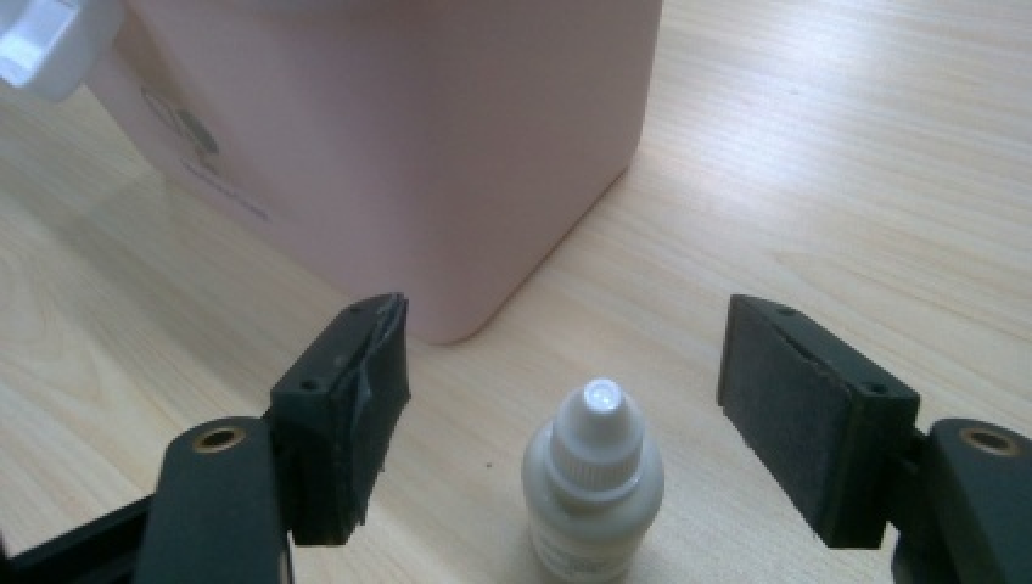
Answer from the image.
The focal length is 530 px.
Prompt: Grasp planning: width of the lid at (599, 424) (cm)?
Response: 1.6 cm.

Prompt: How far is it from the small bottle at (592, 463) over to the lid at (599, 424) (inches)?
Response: 0.4 in.

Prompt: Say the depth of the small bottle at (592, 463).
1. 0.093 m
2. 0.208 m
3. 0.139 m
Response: 1

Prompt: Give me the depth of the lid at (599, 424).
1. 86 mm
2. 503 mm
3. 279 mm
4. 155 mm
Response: 1

